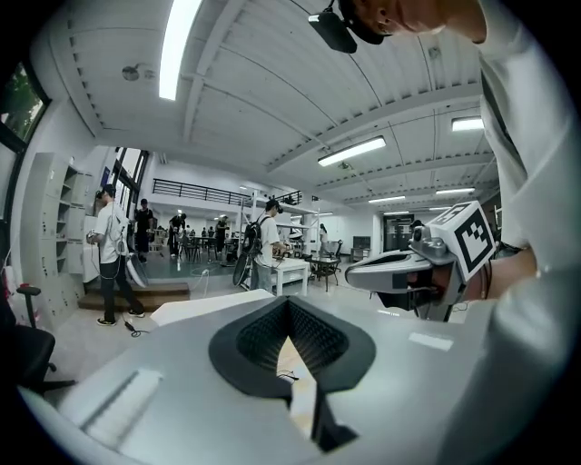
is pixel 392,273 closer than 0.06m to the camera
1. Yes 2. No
2
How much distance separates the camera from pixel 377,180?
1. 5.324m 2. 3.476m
2
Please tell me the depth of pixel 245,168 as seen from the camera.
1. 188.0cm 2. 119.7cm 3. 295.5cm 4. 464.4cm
3
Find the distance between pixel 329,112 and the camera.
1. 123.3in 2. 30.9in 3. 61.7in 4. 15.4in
3
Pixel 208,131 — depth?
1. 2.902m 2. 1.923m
2
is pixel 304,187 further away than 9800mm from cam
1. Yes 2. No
2
